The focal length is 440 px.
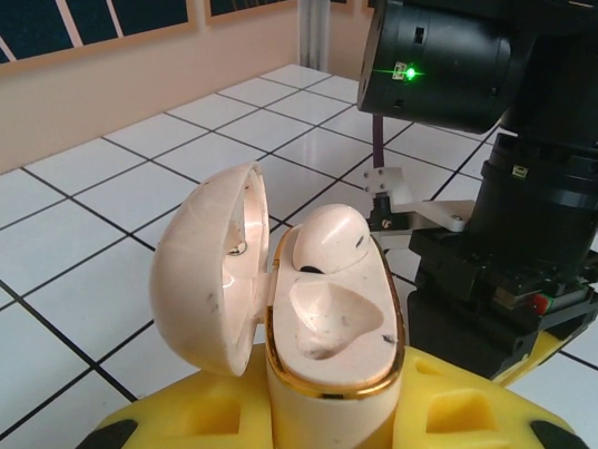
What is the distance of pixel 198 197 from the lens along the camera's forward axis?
73 mm

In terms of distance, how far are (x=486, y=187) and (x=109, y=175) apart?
1.361 ft

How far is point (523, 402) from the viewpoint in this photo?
0.215ft

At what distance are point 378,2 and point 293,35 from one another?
66.7cm

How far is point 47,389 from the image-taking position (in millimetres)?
287

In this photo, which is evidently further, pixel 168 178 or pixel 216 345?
pixel 168 178

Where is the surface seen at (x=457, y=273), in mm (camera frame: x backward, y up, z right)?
(-199, -22, 73)

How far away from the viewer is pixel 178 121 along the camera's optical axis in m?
0.608

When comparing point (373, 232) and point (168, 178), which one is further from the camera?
point (168, 178)

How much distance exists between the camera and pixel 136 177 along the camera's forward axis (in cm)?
49.1

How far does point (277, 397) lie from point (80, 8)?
0.558 m

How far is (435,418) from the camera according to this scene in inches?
2.70

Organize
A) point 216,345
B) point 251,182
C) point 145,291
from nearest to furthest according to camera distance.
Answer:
point 216,345, point 251,182, point 145,291

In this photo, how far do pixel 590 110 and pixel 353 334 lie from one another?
0.162 metres

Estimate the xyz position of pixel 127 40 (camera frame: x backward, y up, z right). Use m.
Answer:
(-0.551, 0.230, -0.214)

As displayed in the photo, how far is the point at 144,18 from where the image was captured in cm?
55.8

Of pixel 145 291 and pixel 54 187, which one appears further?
pixel 54 187

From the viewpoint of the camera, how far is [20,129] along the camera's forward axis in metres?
0.492

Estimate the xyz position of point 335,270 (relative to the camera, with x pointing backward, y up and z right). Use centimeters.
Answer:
(-8.3, -0.9, 0.7)

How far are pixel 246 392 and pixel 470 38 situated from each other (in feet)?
0.513

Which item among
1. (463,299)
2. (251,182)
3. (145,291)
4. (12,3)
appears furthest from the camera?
(12,3)

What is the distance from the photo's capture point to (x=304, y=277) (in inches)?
3.21

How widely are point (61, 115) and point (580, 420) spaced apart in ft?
1.891
